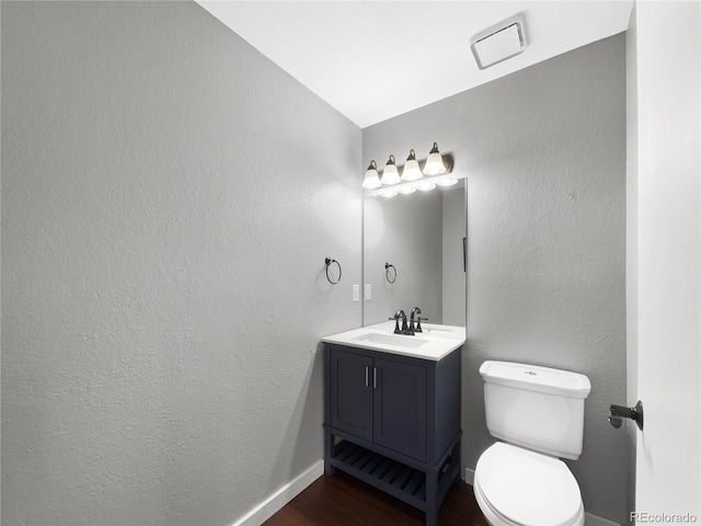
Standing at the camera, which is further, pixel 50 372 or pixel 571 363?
pixel 571 363

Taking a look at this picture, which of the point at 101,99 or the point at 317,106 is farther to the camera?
the point at 317,106

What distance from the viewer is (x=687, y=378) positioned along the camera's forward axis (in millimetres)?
416

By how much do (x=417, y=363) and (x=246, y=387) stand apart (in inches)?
34.8

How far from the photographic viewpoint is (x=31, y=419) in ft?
3.05

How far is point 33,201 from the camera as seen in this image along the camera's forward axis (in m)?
0.94

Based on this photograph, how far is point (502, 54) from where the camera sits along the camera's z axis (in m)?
1.63

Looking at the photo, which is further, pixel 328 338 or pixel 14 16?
pixel 328 338

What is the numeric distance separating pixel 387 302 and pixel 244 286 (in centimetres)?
115

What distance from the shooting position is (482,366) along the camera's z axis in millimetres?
1684

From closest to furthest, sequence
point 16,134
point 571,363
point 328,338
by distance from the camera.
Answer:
point 16,134, point 571,363, point 328,338

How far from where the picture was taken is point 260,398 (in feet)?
5.24

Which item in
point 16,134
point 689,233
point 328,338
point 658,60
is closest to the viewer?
point 689,233

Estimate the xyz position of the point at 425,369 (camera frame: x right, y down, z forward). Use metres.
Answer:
(0.39, 0.55, 1.58)

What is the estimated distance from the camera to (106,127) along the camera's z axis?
1093 mm

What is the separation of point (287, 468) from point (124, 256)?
1.41 meters

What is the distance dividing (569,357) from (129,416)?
2.02 m

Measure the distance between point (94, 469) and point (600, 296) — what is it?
7.39 ft

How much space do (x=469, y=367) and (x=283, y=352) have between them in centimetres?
114

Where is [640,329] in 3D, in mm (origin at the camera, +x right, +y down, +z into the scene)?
(733, 168, 772)

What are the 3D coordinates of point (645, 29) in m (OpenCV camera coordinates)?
(0.64, -0.51, 0.66)

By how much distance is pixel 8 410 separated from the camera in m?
0.89

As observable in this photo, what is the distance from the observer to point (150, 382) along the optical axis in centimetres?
120
